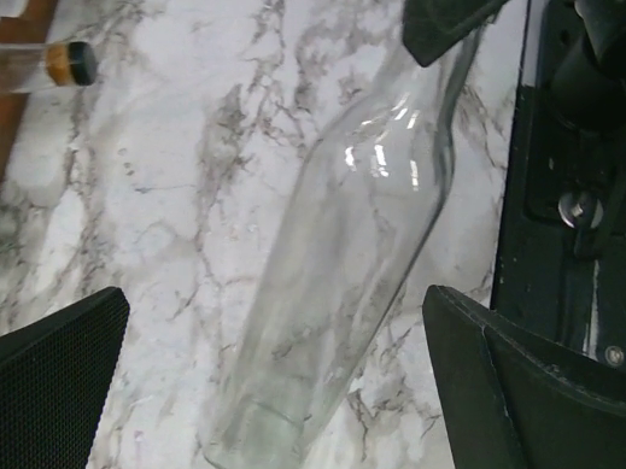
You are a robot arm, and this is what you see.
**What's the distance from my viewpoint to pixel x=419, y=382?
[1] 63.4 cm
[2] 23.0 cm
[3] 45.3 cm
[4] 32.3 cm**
4

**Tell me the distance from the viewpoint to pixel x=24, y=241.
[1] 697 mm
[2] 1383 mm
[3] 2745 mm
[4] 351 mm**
4

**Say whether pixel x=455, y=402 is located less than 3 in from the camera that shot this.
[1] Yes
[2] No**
2

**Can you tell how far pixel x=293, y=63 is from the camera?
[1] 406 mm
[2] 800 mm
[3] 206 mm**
1

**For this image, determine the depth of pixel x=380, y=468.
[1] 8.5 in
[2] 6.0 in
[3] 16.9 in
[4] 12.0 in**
4

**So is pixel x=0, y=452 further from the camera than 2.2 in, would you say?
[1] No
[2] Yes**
2

